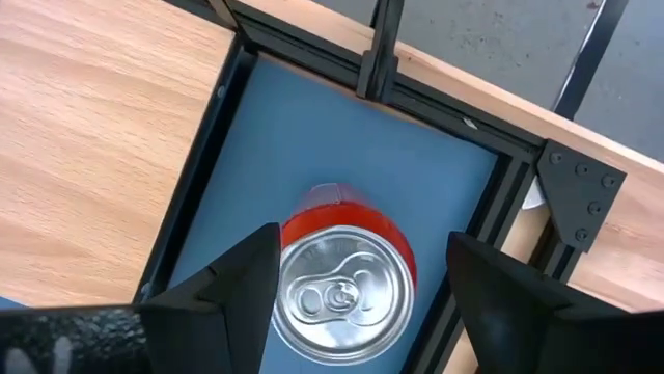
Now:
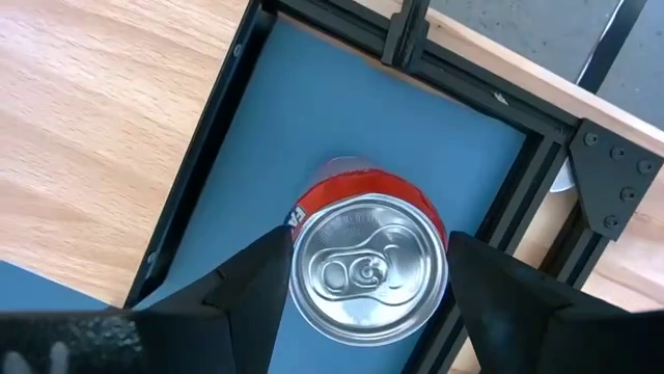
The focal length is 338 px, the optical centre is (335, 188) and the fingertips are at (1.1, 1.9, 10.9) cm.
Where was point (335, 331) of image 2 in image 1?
[313, 352]
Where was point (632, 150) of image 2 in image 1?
[595, 166]
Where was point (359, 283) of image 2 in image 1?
[333, 307]
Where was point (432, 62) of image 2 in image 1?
[404, 93]
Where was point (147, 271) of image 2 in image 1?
[142, 299]
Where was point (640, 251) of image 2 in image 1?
[615, 261]
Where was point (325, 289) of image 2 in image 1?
[302, 313]
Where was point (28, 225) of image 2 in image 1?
[27, 263]
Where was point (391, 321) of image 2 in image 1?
[364, 341]
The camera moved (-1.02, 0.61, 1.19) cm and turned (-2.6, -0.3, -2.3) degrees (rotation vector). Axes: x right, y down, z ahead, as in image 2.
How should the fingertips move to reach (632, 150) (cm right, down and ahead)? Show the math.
In image 1: (595, 166)
Lens distortion: small
With the camera's turn undone = (595, 166) rotated by (2.6, 0.3, 2.3) degrees = (600, 161)
Shift in x = 600 - 632 = -32 px
Pixels from centre = 600 - 335 = 265 px
Depth = (focal length * move right - pixels from centre * move ahead) / shift = (338 * (-1.02) - 265 * 1.19) / (-32) = (-344.76 - 315.35) / (-32) = -660.11 / (-32) = 20.6 cm
Right of the camera ~ 18.4 cm
Down from the camera ~ -2.4 cm
From the fingertips = (right, down, depth) - fingertips = (18.4, -2.4, 20.6) - (1.1, 1.9, 10.9) = (17.3, -4.3, 9.7) cm
Between the fingers? no
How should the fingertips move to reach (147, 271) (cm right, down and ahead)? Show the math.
In image 1: (142, 299)
Lens distortion: small
With the camera's turn undone = (142, 299) rotated by (2.6, 0.3, 2.3) degrees = (143, 274)
Shift in x = 143 - 147 = -4 px, too small to triangulate
Estimated depth ~ 18.8 cm
Right of the camera ~ -10.6 cm
Down from the camera ~ 4.7 cm
From the fingertips = (right, down, depth) - fingertips = (-10.6, 4.7, 18.8) - (1.1, 1.9, 10.9) = (-11.7, 2.8, 7.9) cm
Between the fingers? no
